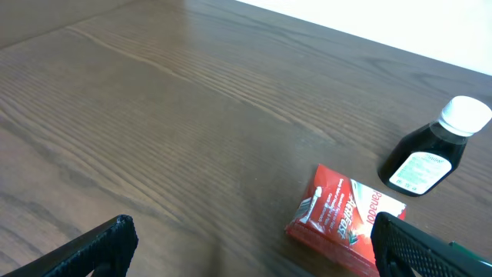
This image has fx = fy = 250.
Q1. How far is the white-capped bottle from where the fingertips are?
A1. 0.216 m

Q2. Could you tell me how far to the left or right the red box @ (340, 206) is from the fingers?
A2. 0.081 m right

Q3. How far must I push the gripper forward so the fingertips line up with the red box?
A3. 0.097 m

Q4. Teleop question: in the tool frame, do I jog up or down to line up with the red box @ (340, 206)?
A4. down

